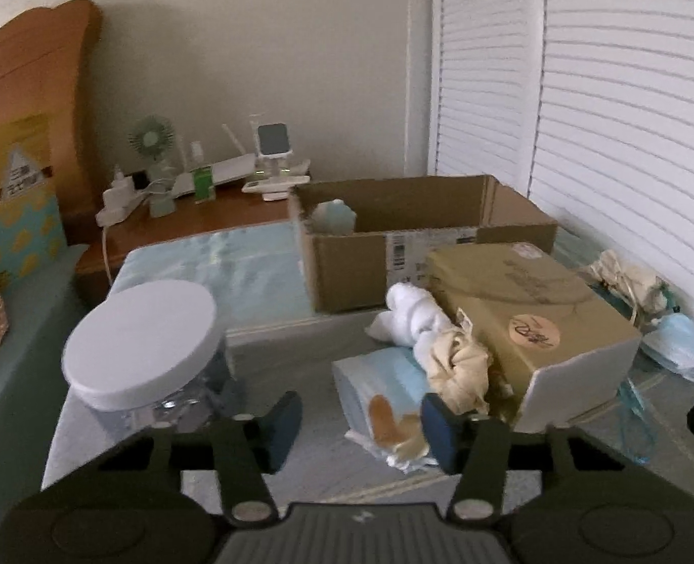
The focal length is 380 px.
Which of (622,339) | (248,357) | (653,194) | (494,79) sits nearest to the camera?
(622,339)

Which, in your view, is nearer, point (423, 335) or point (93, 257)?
point (423, 335)

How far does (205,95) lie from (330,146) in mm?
356

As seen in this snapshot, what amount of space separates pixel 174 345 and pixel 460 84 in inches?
32.70

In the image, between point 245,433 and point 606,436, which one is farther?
point 606,436

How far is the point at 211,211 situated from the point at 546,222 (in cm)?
59.8

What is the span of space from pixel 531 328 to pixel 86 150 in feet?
2.950

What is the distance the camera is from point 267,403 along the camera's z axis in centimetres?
22.5

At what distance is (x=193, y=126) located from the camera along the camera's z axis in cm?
84.0

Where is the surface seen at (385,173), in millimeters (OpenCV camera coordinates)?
(105, -306, 1030)

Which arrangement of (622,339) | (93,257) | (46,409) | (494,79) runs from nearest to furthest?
(622,339) < (46,409) < (93,257) < (494,79)

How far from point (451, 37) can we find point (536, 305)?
0.819m

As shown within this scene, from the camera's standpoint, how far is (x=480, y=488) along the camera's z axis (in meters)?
0.061

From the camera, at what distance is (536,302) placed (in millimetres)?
201

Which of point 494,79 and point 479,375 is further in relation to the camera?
point 494,79

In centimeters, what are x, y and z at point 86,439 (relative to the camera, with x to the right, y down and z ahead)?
(-17.8, 10.1, 19.3)

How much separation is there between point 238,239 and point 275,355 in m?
0.209

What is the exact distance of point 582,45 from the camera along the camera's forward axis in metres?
0.354

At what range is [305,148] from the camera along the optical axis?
942 millimetres

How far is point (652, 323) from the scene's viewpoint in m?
0.239

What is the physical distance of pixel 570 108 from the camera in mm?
416

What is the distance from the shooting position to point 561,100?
0.428m

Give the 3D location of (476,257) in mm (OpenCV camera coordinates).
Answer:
(89, -18, 250)
